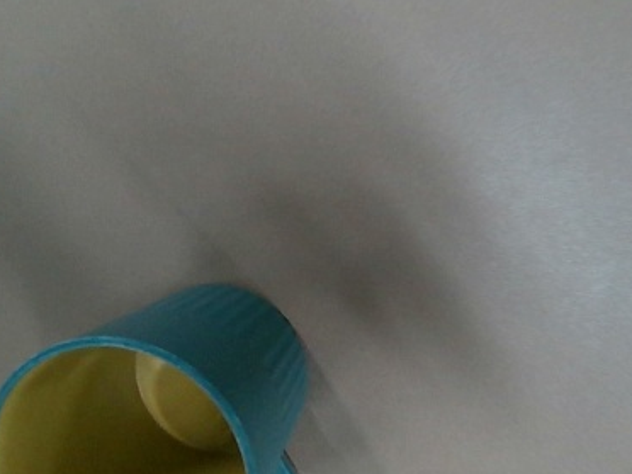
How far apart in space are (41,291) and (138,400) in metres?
0.061

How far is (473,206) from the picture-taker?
0.245m

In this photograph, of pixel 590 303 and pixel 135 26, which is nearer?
pixel 590 303

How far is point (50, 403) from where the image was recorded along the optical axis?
228mm

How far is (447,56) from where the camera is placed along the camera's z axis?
0.241 metres

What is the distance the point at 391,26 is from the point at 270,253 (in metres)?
0.097

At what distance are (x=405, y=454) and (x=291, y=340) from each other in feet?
0.217

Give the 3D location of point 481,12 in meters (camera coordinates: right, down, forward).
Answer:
(0.060, -0.081, 0.238)

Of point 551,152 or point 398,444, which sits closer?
point 551,152

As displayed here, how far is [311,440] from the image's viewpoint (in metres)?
0.266

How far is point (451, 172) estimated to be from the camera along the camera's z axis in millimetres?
245

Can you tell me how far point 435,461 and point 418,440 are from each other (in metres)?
0.011

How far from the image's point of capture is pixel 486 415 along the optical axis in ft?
0.826

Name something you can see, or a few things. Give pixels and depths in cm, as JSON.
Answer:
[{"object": "cup", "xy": [157, 425], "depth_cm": 27.5}]

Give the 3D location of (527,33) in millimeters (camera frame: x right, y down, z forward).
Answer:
(76, -73, 236)

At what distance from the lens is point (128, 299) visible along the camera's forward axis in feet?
0.901

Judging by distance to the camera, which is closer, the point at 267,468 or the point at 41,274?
the point at 267,468

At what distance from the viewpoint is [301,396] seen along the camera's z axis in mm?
254
